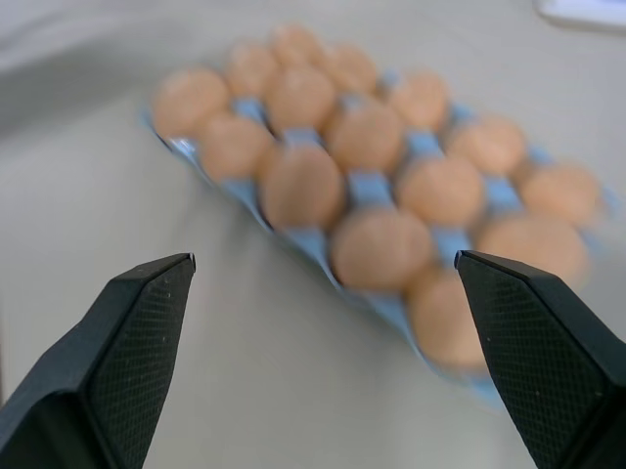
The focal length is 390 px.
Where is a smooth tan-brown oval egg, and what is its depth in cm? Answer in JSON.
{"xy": [177, 116], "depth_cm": 20.9}
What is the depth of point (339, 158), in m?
0.189
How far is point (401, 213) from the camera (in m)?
0.167
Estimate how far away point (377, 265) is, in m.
0.151
